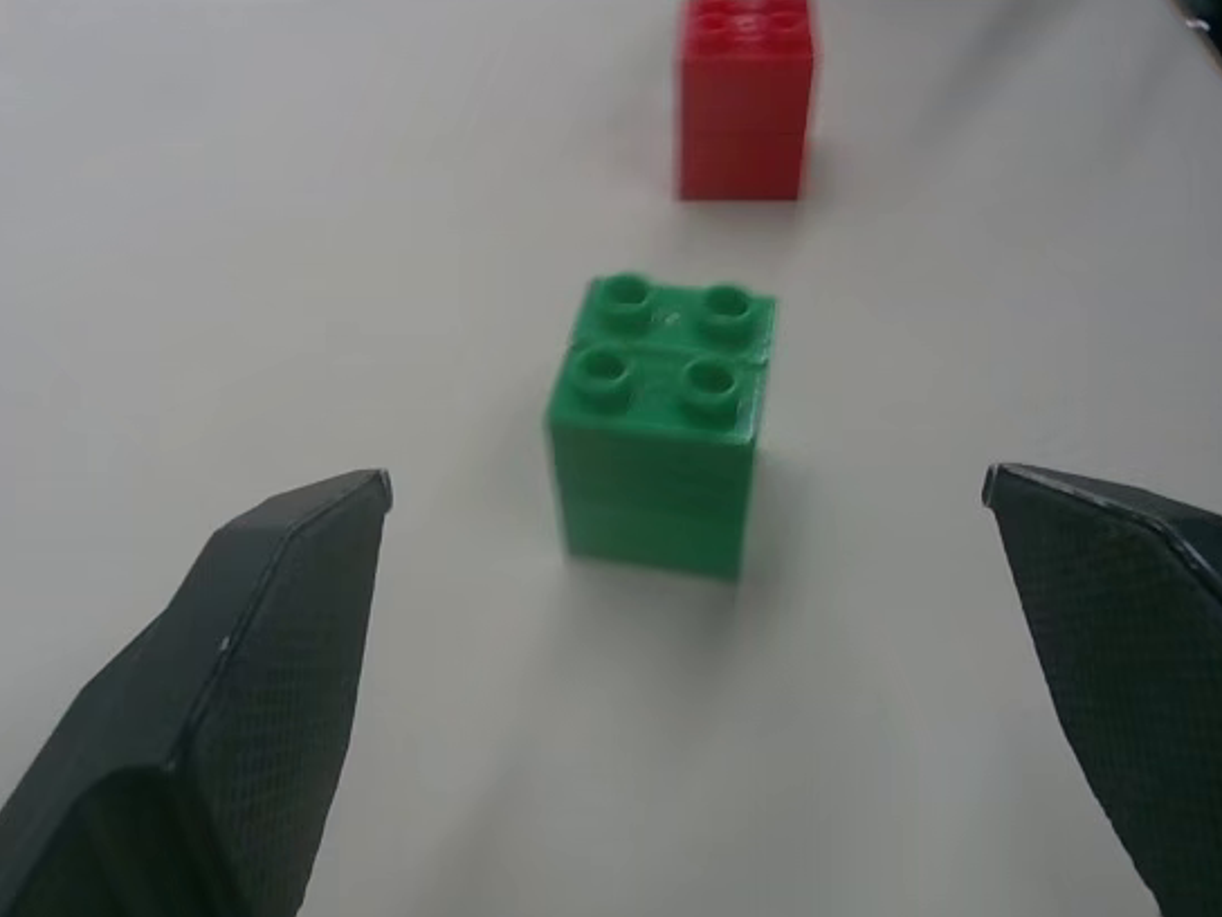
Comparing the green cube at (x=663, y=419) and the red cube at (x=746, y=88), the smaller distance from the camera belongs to the green cube.
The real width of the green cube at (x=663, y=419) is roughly 0.03 m.
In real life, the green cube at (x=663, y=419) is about 0.05 m long.
